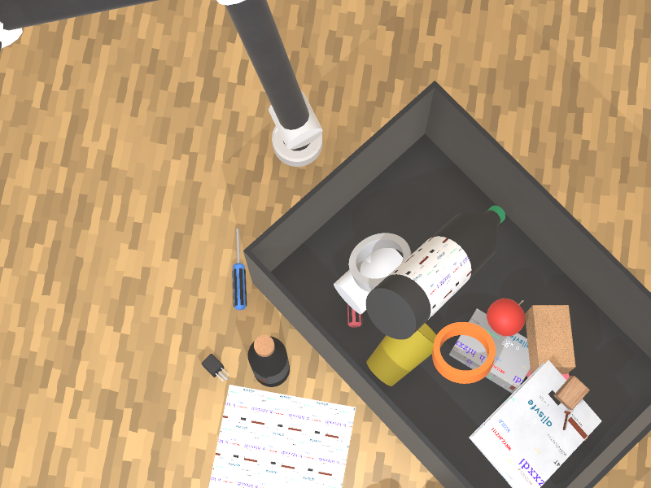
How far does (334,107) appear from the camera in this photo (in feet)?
7.116

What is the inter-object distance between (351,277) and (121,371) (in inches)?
16.33

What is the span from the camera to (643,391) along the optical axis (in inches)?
80.35

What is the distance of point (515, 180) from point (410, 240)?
23.6cm

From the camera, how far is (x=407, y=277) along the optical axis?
182.2cm

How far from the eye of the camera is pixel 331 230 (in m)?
2.111

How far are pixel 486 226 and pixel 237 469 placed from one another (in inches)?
21.95

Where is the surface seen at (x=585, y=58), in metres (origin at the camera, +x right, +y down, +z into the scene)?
(0.454, -0.323, 2.188)

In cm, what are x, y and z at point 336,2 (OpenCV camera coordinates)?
(1.9, -42.8, 221.8)

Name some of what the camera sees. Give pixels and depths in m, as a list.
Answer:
- box (550, 337): 1.949 m
- cup (401, 355): 1.965 m

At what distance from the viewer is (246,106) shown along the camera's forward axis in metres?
2.170

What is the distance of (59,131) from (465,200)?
0.707 meters

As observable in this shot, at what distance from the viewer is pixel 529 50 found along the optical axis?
219.3 cm

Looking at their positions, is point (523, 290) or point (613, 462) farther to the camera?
point (523, 290)

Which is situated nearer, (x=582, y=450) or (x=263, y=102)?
(x=582, y=450)

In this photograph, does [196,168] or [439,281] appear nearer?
[439,281]

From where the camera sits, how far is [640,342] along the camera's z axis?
6.691ft

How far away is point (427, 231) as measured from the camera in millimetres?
2110
